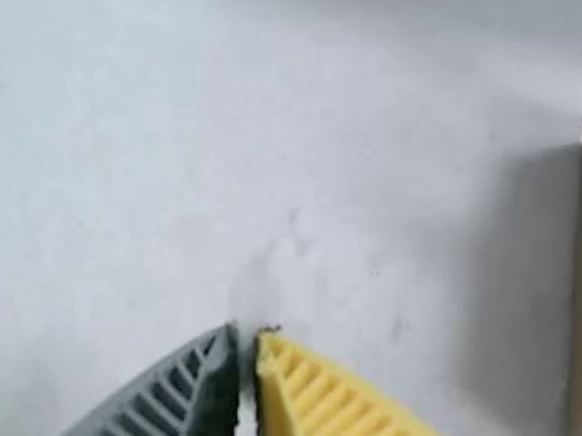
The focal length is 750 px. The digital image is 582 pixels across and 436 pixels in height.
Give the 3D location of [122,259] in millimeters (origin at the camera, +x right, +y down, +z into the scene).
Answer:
(-69, 17, 314)

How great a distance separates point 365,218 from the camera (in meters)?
0.334

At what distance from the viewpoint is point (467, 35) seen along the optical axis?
441mm

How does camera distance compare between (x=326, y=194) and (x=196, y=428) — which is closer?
(x=196, y=428)

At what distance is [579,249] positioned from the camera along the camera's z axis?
0.316 meters

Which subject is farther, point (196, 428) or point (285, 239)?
point (285, 239)

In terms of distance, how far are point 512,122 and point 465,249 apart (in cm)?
9.6

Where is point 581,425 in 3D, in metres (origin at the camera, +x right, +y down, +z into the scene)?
(0.094, 0.067, 0.247)

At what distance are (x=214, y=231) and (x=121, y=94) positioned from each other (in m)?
0.109

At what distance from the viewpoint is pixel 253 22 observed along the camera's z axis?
17.35 inches

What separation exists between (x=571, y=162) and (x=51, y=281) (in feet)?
0.812

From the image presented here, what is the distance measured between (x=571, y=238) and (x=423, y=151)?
0.080 meters

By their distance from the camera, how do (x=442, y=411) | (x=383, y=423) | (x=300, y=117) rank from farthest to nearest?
1. (x=300, y=117)
2. (x=442, y=411)
3. (x=383, y=423)

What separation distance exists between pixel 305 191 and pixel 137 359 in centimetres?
11.0

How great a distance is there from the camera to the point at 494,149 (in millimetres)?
372

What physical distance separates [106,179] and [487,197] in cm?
17.6

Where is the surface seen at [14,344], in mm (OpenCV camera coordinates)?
(-103, 47, 285)

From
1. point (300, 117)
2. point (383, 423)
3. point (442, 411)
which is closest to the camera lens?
point (383, 423)

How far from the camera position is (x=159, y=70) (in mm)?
406

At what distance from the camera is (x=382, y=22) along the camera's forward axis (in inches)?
17.53

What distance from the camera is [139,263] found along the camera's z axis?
313mm

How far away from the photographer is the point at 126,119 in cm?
37.5

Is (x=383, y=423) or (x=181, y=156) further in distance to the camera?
(x=181, y=156)
